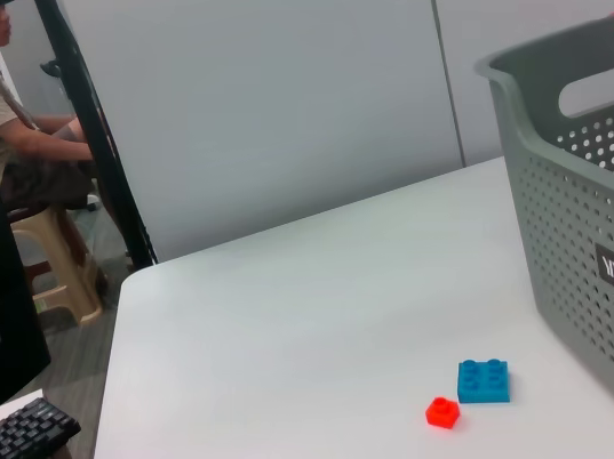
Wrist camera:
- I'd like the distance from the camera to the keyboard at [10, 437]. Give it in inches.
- 34.3 inches, roughly.
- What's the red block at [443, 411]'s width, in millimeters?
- It measures about 20 millimeters.
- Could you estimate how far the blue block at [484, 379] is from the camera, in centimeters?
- Estimated at 45.4 centimeters.
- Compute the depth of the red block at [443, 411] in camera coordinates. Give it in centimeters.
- 43.3 centimeters.
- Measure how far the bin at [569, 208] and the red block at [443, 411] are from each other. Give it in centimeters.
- Straight line: 14.9 centimeters.
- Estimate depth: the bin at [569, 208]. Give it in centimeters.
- I'd say 38.3 centimeters.
